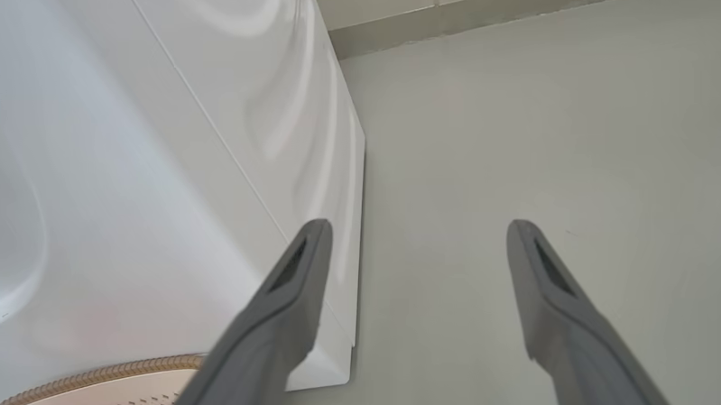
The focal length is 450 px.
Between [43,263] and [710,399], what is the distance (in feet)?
1.785

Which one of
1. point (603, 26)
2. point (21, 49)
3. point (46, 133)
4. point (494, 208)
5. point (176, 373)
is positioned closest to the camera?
point (21, 49)

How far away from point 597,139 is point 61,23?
24.53 inches

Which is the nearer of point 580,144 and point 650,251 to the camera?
point 650,251

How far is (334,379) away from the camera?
0.472 m

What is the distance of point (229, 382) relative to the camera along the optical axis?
6.9 cm

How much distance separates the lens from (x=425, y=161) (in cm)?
68.4

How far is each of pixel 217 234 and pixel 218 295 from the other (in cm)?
7.6

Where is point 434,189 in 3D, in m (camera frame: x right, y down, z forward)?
(0.109, -0.018, 0.640)

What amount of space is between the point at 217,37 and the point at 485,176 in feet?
1.403

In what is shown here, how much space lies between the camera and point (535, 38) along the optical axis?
2.673 feet

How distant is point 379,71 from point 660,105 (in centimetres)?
51.7

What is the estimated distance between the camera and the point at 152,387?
1.445 feet

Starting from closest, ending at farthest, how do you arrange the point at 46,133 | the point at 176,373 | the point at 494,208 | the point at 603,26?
the point at 46,133
the point at 176,373
the point at 494,208
the point at 603,26

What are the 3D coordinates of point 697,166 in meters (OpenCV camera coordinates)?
(0.432, -0.044, 0.522)

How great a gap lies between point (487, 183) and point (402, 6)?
1.617 feet

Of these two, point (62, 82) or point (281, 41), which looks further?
point (281, 41)

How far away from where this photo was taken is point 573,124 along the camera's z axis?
63.7cm

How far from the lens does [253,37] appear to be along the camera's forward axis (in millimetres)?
370

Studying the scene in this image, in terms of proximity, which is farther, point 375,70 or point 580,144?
point 375,70

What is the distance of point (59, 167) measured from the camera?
25.8 centimetres

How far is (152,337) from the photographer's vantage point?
406mm

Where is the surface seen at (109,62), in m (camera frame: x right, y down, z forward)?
(-0.118, -0.066, 0.215)
